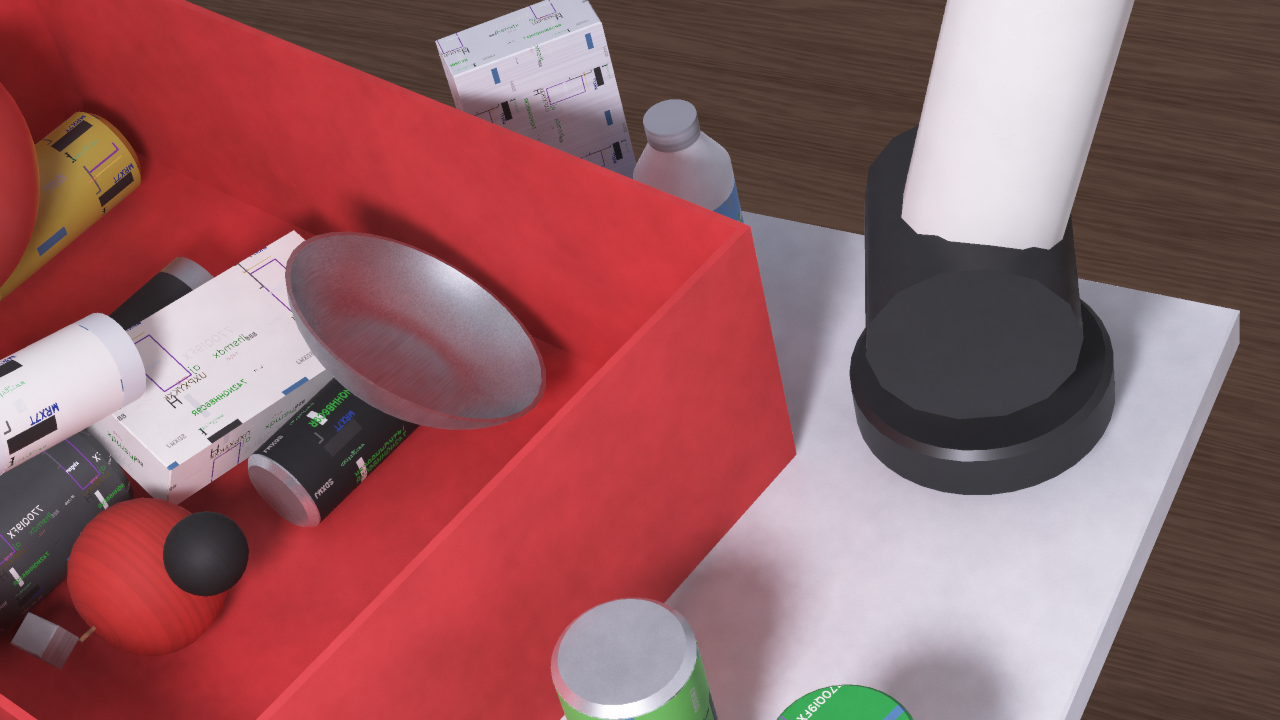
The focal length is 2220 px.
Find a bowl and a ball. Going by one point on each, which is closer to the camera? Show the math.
Bowl: pixel (412, 332), depth ≈ 124.4 cm
Ball: pixel (205, 553), depth ≈ 110.4 cm
Comparison: 110.4 < 124.4
Closer to the camera: ball
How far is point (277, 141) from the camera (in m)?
1.352
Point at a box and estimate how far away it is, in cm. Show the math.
Position in the image: (214, 378)
Edges: (173, 302), (265, 440)
Size in the image = sqrt((265 - 173)^2 + (440 - 302)^2) = 166 px
Actual size ≈ 9.6 cm
Depth = focal length * actual size / size in the image = 2220 * 9.6 / 166 = 128.4 cm
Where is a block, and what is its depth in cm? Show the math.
Position in the image: (44, 640)
Edges: (20, 628), (69, 652)
Size in the image = sqrt((69 - 20)^2 + (652 - 628)^2) = 55 px
Actual size ≈ 2.8 cm
Depth = focal length * actual size / size in the image = 2220 * 2.8 / 55 = 113.0 cm
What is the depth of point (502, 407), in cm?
120.3
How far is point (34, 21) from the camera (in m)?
1.451
